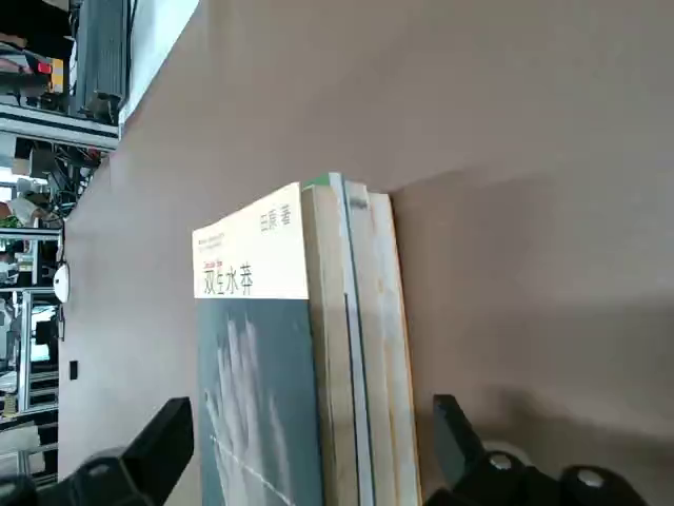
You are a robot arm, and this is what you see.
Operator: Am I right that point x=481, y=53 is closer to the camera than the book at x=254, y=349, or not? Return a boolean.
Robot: true
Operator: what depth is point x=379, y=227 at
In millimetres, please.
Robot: 210mm
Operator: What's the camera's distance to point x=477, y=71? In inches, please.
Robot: 7.3in
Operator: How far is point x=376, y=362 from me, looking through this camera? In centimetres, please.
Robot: 19.4cm
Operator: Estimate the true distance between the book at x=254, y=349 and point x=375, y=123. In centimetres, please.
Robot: 14.5cm
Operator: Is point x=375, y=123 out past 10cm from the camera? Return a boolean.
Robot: true
